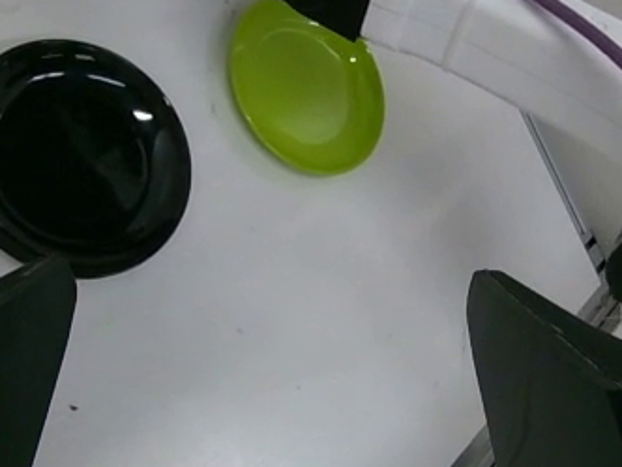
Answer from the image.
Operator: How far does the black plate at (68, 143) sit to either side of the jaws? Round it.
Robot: Left: 14 centimeters
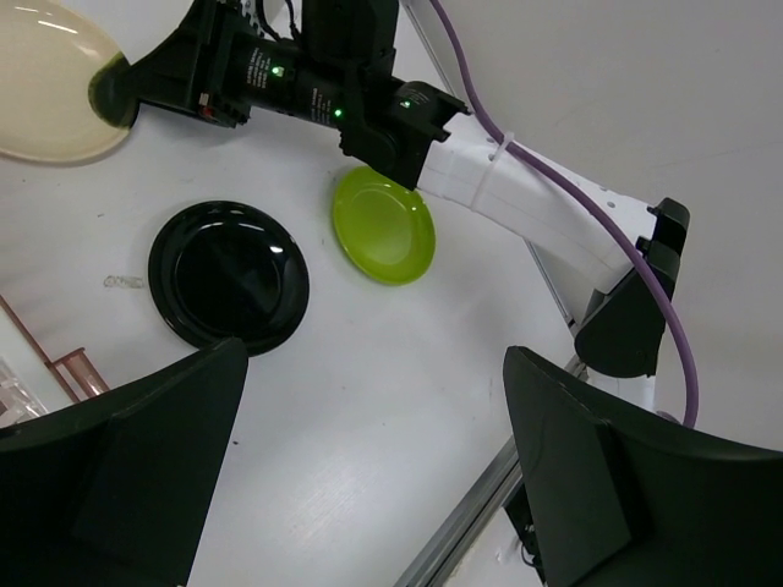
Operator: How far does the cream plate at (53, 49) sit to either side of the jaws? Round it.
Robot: Left: 29 centimeters
